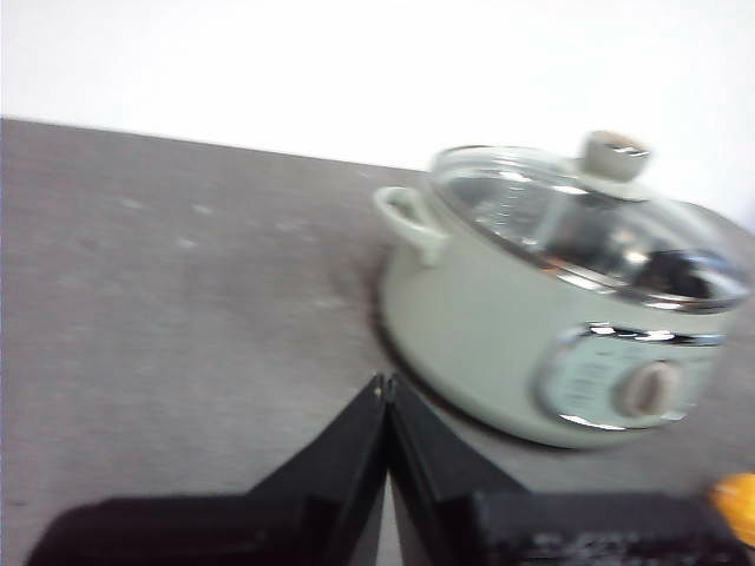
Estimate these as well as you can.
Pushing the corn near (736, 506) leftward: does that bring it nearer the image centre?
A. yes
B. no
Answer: A.
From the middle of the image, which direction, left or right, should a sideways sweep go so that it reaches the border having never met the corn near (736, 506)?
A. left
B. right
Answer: A.
